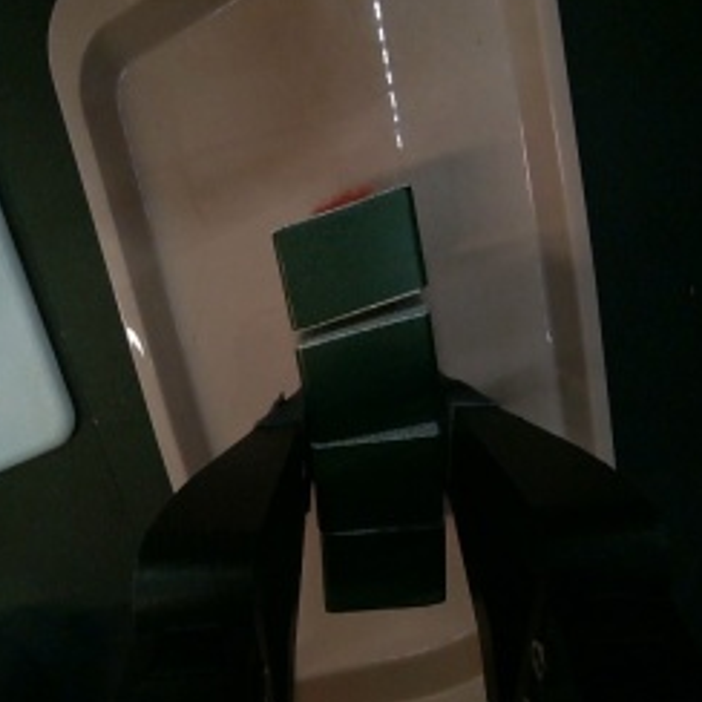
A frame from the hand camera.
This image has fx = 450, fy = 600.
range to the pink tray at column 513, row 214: 157 millimeters
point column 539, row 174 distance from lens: 153 millimeters
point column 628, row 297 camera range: 163 millimeters
